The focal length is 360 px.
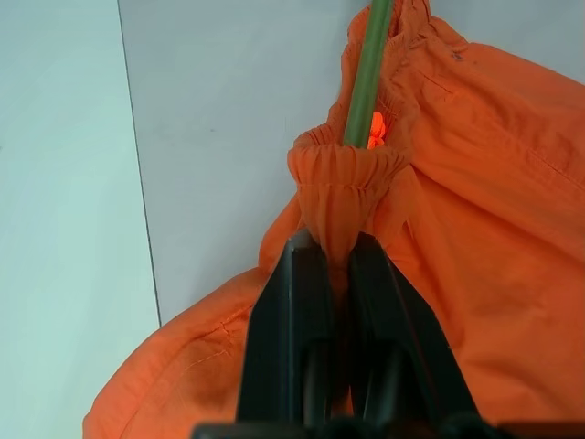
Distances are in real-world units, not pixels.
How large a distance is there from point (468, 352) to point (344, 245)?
15.4cm

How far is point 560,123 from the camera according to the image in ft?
0.664

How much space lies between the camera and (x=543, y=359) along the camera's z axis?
0.183 metres

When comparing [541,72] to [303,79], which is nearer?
[541,72]

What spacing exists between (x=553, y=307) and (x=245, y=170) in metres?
0.220

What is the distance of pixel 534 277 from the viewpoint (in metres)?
0.196

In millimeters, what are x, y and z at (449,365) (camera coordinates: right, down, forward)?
(27, 24, 60)

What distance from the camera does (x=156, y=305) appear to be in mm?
289

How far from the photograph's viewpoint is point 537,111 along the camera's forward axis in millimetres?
206

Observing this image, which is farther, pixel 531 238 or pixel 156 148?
pixel 156 148

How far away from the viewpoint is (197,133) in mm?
310

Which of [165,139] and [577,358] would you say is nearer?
[577,358]

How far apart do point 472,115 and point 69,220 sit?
0.346 meters

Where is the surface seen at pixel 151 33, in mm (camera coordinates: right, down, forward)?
(-137, -186, 350)

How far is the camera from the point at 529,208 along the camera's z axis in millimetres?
200

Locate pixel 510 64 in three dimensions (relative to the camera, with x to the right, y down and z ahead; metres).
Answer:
(0.135, -0.097, 0.219)

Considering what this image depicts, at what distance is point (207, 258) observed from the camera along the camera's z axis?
0.283 m

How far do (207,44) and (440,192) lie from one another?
0.804ft

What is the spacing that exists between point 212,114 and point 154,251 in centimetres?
12.6

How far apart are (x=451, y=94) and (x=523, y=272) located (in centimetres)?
11.2

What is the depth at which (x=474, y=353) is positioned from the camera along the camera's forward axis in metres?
0.188
